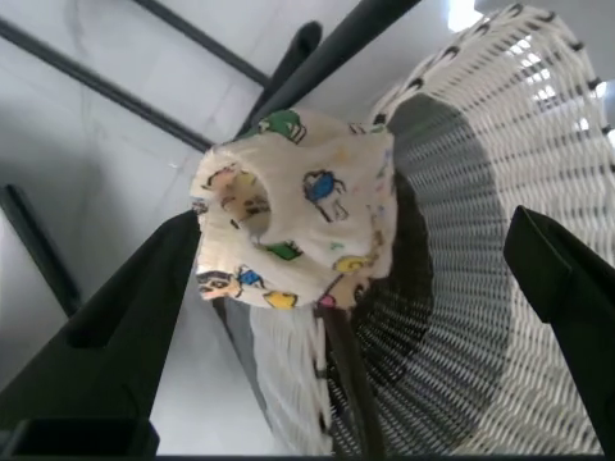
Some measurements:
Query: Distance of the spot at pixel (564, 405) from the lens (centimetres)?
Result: around 39.0 centimetres
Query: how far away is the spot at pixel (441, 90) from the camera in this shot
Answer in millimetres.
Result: around 415 millimetres
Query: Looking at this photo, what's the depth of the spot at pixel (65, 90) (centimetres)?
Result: around 58.8 centimetres
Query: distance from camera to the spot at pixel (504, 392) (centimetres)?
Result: around 45.7 centimetres
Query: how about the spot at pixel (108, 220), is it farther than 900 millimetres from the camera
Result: no
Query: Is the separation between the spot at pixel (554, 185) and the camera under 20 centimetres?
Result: no
